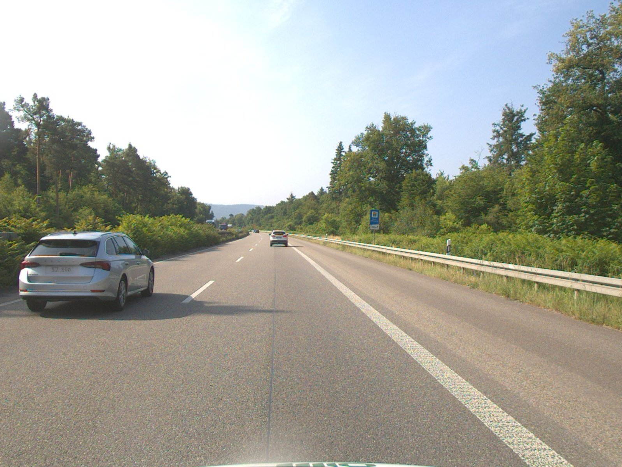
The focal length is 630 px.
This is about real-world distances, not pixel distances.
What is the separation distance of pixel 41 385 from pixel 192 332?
3.48m

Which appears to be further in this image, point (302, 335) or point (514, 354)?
point (302, 335)

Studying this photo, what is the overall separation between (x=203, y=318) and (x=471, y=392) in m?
5.92

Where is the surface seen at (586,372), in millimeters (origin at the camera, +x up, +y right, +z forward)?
(-1468, 3047, 7062)

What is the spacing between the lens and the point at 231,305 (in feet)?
42.1

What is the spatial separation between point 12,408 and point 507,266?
14.1 m

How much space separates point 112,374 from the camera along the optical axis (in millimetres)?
6668

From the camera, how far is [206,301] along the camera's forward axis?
539 inches

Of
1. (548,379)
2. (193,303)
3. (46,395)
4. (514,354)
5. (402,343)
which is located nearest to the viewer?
(46,395)

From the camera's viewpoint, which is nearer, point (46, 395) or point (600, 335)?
point (46, 395)

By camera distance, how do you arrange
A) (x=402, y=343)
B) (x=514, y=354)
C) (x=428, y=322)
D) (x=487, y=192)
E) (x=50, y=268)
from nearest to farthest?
(x=514, y=354)
(x=402, y=343)
(x=50, y=268)
(x=428, y=322)
(x=487, y=192)

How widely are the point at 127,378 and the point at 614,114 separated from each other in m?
50.3

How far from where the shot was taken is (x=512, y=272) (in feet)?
54.0

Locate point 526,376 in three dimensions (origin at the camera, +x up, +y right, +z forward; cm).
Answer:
(-147, 233, 686)

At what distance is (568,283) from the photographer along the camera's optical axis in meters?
12.7

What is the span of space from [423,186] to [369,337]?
6597 cm

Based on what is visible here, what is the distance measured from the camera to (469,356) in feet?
25.8

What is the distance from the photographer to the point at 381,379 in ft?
21.4

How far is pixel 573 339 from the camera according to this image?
923 centimetres

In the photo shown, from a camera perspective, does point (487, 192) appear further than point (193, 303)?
Yes

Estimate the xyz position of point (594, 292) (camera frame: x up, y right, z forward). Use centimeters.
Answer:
(-110, 555, 1247)

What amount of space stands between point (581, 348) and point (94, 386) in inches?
245

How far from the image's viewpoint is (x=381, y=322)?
10.8 m
